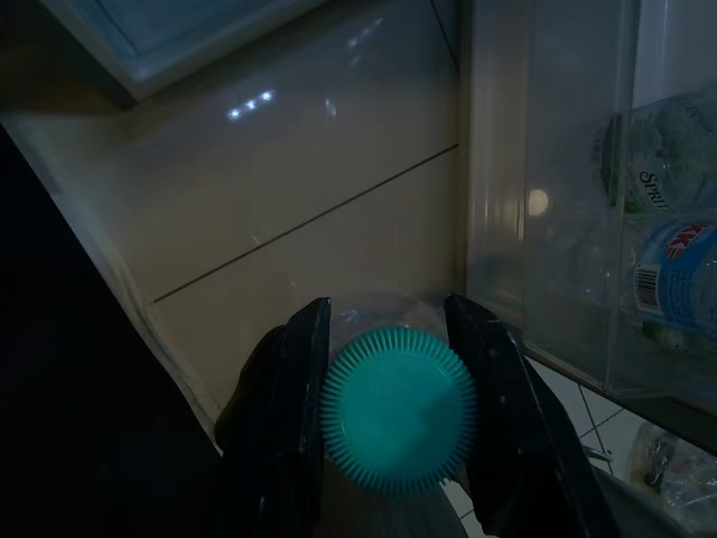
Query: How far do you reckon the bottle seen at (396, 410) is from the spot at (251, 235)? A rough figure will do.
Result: 61 cm.
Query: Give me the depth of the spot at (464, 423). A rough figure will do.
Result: 8 cm.
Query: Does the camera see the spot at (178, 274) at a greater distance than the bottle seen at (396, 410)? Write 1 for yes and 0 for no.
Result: 1
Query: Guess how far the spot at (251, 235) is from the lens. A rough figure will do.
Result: 66 cm.
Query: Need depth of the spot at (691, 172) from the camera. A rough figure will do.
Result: 27 cm.
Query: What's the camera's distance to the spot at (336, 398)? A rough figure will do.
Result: 8 cm.
